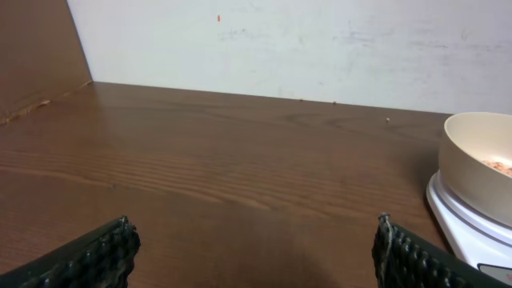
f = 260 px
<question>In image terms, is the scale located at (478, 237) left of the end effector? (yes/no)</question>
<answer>no</answer>
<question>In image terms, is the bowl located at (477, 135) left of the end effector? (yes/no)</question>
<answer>no</answer>
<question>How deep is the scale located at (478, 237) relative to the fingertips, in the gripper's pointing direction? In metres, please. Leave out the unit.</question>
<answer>0.126</answer>
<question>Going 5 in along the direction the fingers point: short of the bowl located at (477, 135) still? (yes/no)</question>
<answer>yes</answer>
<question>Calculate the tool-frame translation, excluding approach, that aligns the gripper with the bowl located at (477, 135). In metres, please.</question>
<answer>right: 0.290 and down: 0.067</answer>
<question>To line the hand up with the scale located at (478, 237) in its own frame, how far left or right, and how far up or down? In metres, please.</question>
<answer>right: 0.229 and down: 0.131</answer>
